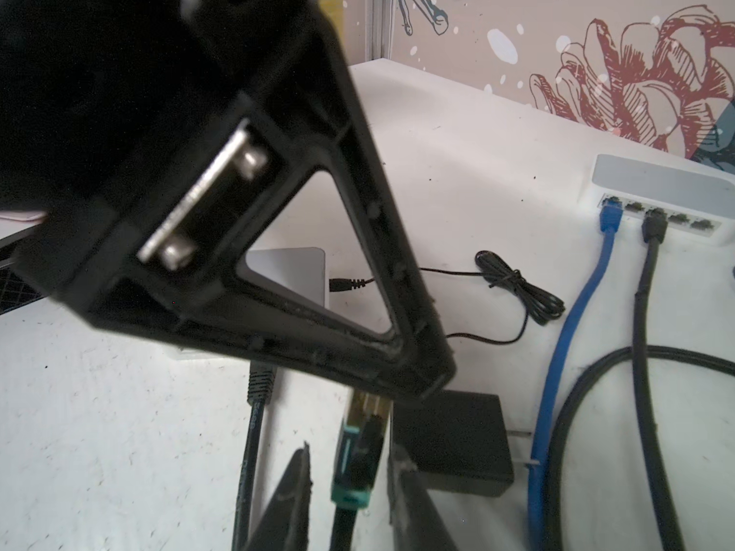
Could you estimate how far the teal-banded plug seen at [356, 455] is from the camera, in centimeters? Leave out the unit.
8.8
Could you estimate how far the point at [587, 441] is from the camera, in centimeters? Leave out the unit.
16.6
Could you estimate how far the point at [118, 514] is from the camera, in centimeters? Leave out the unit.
13.8
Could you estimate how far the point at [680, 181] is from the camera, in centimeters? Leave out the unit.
29.0
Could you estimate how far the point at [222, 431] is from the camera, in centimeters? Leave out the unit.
16.4
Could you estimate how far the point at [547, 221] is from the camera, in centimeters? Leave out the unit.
28.7
